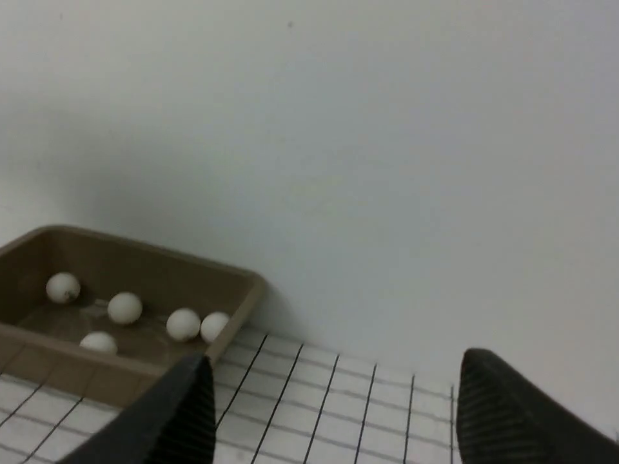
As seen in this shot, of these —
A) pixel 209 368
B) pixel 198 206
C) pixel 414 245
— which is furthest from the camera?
pixel 198 206

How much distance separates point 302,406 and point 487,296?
0.606 ft

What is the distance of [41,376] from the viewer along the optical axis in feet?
1.620

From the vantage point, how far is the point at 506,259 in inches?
18.72

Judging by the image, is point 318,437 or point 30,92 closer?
point 318,437

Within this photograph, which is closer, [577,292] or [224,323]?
[577,292]

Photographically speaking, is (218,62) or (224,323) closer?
(218,62)

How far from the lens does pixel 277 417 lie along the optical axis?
1.598 ft

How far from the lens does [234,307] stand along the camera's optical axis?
558mm

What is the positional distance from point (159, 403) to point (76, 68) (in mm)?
493

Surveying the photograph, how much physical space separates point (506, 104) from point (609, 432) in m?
0.308

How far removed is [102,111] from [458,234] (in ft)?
1.081

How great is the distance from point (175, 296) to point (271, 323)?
0.318 feet

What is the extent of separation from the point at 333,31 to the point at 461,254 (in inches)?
8.10

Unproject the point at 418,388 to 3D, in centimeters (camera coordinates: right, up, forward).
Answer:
(9.9, -14.3, 52.8)

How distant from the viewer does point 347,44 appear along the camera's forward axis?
1.440 feet

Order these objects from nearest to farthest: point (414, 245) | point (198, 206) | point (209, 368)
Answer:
point (209, 368) → point (414, 245) → point (198, 206)

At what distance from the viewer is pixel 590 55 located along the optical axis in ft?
1.314

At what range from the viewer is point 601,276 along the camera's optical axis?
461 mm

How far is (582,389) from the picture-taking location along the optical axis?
20.21 inches

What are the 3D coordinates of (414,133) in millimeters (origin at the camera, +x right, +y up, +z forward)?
(81, 76, 451)

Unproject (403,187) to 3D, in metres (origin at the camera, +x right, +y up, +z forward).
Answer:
(0.077, 0.036, 0.473)

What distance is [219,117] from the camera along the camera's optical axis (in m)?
0.495
